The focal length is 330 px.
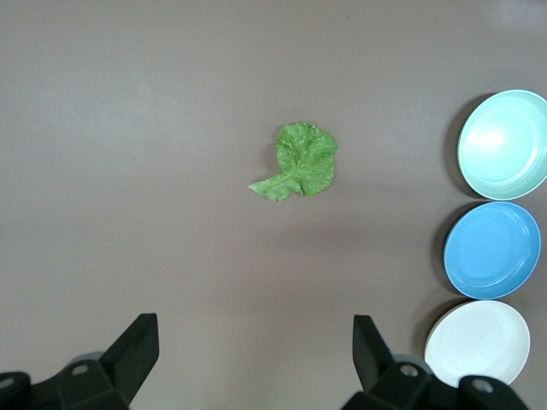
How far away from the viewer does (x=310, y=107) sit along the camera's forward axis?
0.579 meters

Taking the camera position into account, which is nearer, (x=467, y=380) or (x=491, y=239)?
(x=467, y=380)

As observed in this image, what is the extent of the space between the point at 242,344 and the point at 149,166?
38.0cm

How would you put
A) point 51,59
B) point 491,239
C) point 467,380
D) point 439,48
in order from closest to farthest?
1. point 467,380
2. point 51,59
3. point 439,48
4. point 491,239

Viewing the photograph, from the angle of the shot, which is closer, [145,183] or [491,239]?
[145,183]

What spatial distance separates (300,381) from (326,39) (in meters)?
0.653

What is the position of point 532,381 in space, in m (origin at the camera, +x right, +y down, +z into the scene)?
(0.563, 0.381, 0.726)

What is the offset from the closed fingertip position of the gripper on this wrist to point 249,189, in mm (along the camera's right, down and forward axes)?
(-38, -97, 431)

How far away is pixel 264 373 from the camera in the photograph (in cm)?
66.5

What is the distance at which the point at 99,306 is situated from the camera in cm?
60.8

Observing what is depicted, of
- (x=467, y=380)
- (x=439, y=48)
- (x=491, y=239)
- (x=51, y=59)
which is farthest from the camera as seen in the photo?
(x=491, y=239)

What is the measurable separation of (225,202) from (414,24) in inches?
17.86

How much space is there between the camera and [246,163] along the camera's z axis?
0.587 m

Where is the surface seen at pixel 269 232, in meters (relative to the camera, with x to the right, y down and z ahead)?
(-0.012, 0.044, 0.613)

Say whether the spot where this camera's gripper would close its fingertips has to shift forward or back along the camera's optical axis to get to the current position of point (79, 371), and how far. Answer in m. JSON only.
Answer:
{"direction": "back", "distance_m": 0.061}

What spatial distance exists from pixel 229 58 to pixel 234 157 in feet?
0.541

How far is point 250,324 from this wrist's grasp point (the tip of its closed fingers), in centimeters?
50.6

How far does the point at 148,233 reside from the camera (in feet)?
1.945

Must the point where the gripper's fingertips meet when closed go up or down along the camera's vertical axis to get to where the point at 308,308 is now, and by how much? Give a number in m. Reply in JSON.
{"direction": "down", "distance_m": 0.134}

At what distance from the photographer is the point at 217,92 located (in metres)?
0.560

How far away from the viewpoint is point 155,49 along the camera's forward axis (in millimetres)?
540

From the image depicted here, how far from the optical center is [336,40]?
1.846ft

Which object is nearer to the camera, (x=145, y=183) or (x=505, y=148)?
(x=145, y=183)

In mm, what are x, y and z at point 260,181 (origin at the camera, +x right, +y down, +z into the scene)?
(-29, -49, 595)

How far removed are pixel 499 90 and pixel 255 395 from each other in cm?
75.4

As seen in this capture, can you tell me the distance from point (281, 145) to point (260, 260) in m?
0.216

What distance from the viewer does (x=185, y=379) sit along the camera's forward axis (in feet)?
2.137
